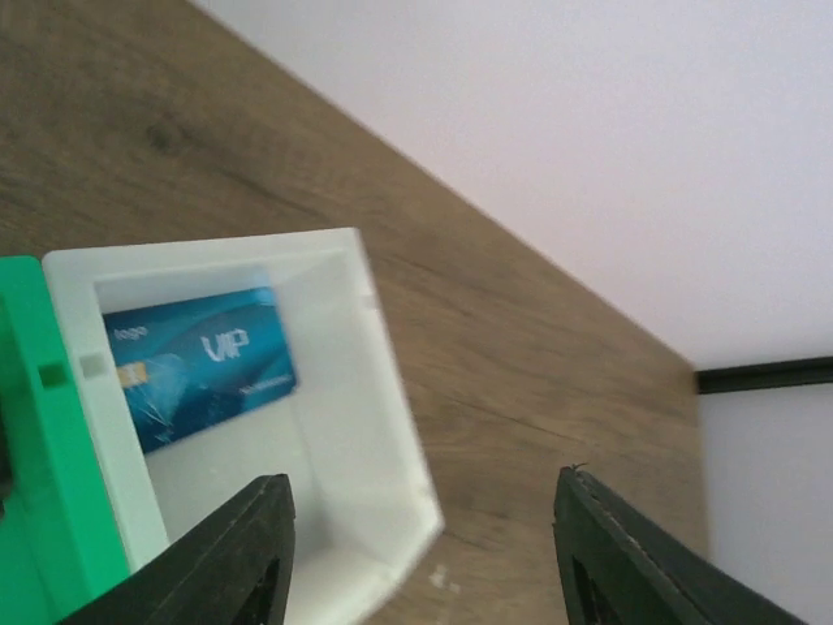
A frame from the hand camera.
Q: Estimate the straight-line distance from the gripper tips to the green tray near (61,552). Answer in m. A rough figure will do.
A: 0.13 metres
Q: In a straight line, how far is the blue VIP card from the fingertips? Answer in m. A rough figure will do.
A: 0.17 metres
